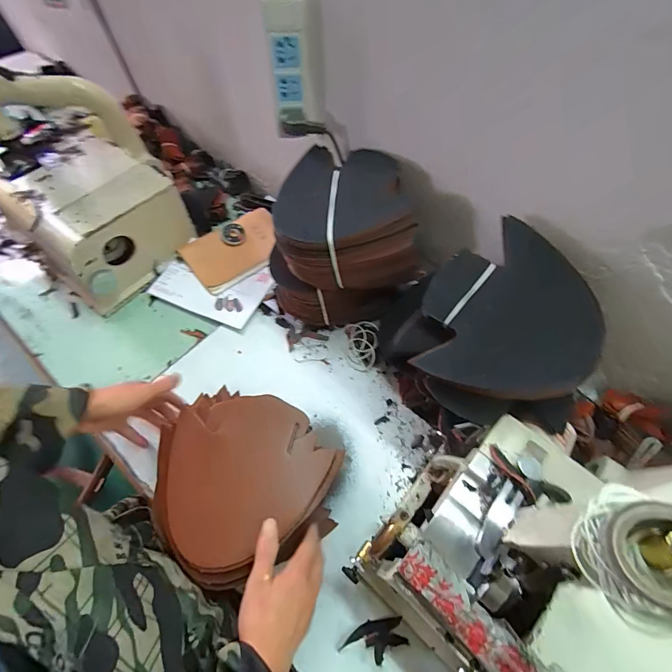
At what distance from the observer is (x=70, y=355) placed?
61.2 centimetres

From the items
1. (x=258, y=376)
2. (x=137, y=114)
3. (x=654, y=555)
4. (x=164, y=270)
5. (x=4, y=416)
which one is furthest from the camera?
(x=137, y=114)

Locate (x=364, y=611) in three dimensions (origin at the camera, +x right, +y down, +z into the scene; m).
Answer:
(0.035, 0.336, 0.432)

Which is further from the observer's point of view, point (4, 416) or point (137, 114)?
point (137, 114)

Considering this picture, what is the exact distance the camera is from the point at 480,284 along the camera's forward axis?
15.90 inches

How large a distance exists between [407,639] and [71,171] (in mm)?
878

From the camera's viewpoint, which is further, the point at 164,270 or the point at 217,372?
the point at 164,270

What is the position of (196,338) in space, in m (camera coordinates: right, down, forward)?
(-0.246, 0.004, 0.625)

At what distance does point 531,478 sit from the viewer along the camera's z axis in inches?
14.28

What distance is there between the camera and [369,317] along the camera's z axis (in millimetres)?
609

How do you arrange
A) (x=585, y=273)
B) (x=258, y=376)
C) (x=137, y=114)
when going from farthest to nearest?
(x=137, y=114) → (x=258, y=376) → (x=585, y=273)

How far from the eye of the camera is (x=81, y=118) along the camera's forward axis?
0.67m

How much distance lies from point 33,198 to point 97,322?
222mm

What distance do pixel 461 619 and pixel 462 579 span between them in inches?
1.21

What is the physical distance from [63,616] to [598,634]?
42.5 centimetres

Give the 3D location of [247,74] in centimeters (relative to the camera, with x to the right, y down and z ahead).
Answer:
(-20.5, -60.4, 81.9)

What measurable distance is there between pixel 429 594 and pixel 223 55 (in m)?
1.03

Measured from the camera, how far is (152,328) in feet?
2.09

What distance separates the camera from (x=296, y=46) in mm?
444

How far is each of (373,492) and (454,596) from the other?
184 mm

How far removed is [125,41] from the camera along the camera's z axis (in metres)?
0.78

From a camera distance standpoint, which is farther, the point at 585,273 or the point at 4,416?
the point at 585,273

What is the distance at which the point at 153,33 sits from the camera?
73.2 cm
